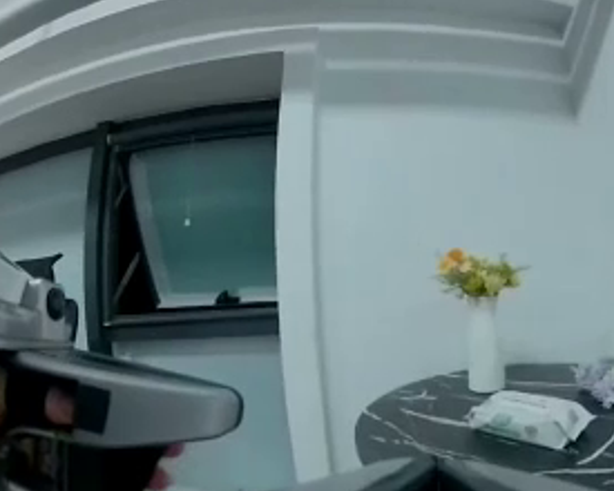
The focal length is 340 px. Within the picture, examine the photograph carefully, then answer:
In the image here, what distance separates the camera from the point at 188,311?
1.466m

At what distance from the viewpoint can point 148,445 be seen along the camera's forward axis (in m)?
0.141

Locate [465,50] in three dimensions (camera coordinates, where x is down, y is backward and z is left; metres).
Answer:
(-0.757, -1.097, -0.522)

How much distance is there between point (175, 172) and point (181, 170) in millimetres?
37

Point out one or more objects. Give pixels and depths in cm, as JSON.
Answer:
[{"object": "pack", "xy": [534, 416], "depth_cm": 38.5}]

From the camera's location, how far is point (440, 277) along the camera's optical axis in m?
0.732

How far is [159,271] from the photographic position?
69.64 inches

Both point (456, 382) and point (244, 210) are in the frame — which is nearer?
point (456, 382)

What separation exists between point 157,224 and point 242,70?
0.840 meters

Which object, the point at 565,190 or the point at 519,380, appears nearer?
the point at 519,380

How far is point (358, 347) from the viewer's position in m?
1.011

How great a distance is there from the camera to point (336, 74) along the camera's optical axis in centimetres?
116.9

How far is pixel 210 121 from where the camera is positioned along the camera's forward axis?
1.497 meters

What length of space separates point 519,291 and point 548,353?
0.248 metres

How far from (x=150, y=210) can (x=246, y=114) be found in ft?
2.223

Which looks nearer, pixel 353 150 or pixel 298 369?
pixel 298 369

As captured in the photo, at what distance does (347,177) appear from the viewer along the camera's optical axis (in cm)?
109.9

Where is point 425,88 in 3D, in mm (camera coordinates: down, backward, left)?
(-565, -1100, -372)
